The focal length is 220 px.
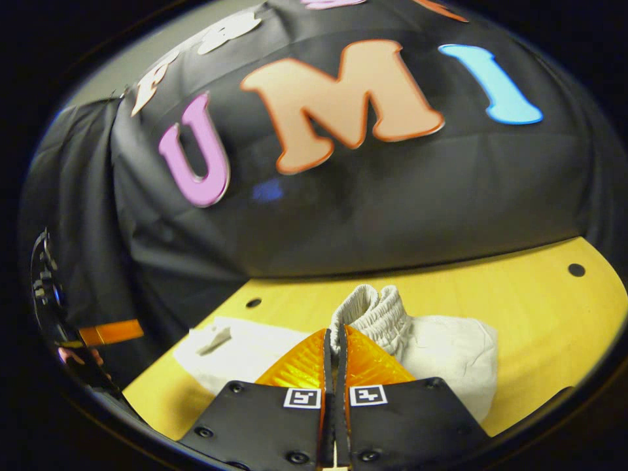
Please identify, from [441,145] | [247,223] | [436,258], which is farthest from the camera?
[247,223]

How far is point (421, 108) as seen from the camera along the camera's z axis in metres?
0.289

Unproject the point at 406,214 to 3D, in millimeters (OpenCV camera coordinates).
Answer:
(183, -49, 386)

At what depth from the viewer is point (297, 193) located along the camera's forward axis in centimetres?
44.6

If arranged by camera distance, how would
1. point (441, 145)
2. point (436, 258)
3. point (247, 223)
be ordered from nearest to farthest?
point (441, 145) < point (436, 258) < point (247, 223)

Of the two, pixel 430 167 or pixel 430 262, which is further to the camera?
pixel 430 262

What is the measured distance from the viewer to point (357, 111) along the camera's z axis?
32.9 cm

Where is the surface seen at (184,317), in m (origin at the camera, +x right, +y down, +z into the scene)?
(-0.459, 0.315, 0.573)

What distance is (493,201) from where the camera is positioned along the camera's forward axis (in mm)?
302

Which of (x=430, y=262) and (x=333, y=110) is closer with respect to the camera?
(x=333, y=110)

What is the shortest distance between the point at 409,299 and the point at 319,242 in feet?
0.807

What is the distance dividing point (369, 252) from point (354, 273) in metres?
0.104

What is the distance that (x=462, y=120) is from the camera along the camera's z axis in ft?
0.882

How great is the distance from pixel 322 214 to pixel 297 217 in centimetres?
6.2

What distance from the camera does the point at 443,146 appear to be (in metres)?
0.306

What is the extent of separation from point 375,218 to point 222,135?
0.415 metres

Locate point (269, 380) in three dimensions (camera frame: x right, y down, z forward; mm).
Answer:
(-23, 77, 75)

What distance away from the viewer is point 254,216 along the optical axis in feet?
1.657

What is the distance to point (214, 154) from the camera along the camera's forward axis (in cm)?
43.3

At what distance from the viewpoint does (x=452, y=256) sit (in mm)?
391

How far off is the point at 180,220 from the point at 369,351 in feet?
2.224

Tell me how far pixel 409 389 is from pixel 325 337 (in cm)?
7.1

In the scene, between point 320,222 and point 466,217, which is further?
point 320,222
